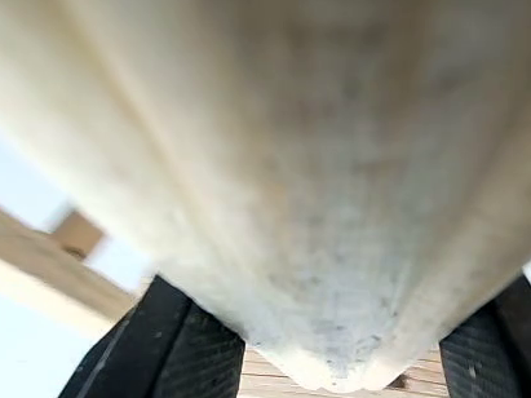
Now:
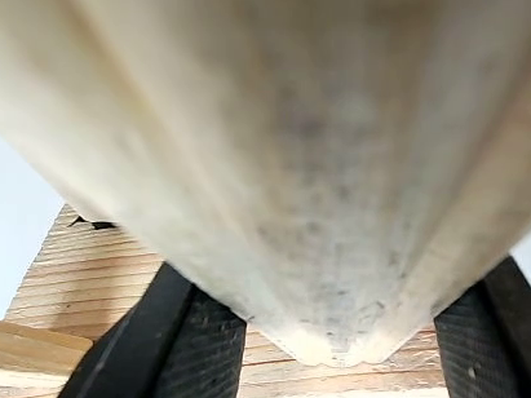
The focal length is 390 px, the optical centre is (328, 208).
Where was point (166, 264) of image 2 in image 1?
on the gripper
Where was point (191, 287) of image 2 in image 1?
on the gripper
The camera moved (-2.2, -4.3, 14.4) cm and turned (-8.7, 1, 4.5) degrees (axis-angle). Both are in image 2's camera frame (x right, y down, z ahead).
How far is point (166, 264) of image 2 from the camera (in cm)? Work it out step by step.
Match in image 1: it moves with the camera, so can't triangulate
Depth: about 7.1 cm
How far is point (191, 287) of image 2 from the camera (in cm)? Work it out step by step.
Match in image 1: it moves with the camera, so can't triangulate
Depth: about 6.7 cm
